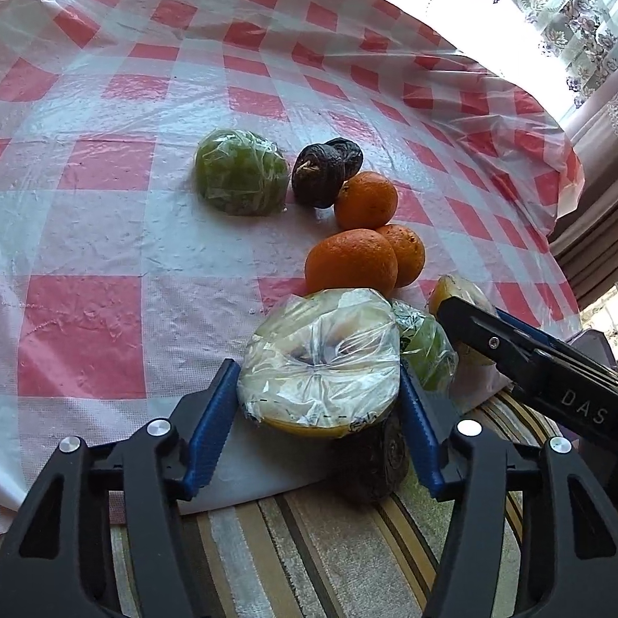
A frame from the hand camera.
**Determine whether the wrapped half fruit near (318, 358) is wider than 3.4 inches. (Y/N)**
N.

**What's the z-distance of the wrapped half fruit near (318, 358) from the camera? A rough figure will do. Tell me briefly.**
The wrapped half fruit near (318, 358) has a depth from the camera of 0.11 metres.

